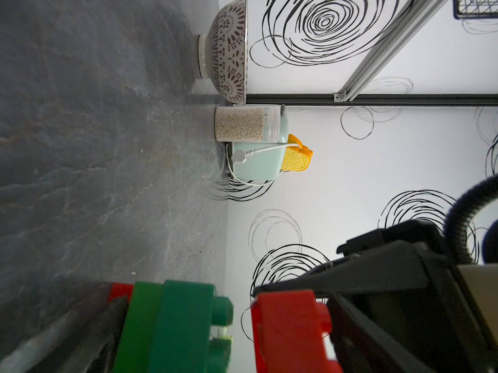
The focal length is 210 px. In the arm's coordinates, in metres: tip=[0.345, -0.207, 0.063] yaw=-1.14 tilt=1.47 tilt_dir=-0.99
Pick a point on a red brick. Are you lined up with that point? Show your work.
Red brick: at (285, 329)
Spot straight below the gripper: (99, 293)
Error right in the picture ≈ -0.022 m (as if seen from straight overhead; perspective puts the point's pixel right of the landing spot)
Error up in the picture ≈ 0.017 m (as if seen from straight overhead; perspective puts the point's pixel below the landing spot)
Picture right, in the arm's axes = (cos(yaw), sin(yaw)) = (cos(-1.14), sin(-1.14)) = (0.418, -0.909)
Picture up, in the arm's axes = (-sin(yaw), cos(yaw)) = (0.909, 0.418)
Move = error right × picture right + error up × picture up = -0.022 × (0.418, -0.909) + 0.017 × (0.909, 0.418) = (0.006, 0.027) m
New position = tip + move = (0.345, -0.207) + (0.006, 0.027) = (0.351, -0.180) m
Distance to move = √(0.006² + 0.027²) = 0.028 m
Lined up (within 0.02 m)? 0.028 ≥ 0.02, so no
